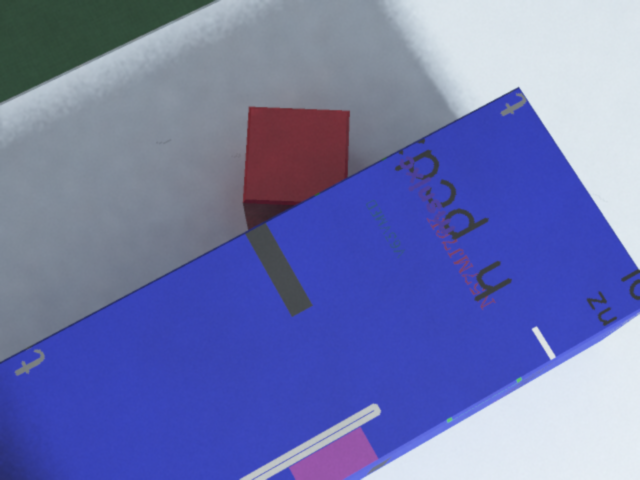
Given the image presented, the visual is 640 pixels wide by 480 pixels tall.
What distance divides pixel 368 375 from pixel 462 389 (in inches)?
1.06

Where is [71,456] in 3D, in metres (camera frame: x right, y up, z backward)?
(-0.069, -0.060, -0.302)

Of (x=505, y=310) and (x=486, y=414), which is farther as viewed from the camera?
(x=486, y=414)

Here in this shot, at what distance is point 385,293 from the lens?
31.5 cm

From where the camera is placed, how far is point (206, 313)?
31.3cm

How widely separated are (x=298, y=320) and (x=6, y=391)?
85mm

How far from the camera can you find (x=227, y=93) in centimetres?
40.4

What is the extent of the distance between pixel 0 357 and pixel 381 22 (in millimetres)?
186

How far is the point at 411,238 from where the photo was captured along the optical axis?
1.048ft

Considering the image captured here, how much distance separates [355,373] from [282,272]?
0.04m

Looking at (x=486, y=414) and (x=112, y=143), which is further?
(x=112, y=143)

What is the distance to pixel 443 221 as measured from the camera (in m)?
0.32

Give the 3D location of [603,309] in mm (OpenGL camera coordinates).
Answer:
(82, -20, -314)

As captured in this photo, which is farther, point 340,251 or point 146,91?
point 146,91

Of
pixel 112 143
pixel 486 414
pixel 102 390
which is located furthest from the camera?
pixel 112 143

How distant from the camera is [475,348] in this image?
1.020ft

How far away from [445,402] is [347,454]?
31 mm

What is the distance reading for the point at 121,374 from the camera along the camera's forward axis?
1.010ft

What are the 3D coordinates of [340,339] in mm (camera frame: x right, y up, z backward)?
(6, -29, -311)

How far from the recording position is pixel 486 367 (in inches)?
12.18

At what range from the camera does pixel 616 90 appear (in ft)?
1.33

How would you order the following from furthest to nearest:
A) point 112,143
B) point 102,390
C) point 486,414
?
point 112,143 > point 486,414 > point 102,390

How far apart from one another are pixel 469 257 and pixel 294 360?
0.195ft
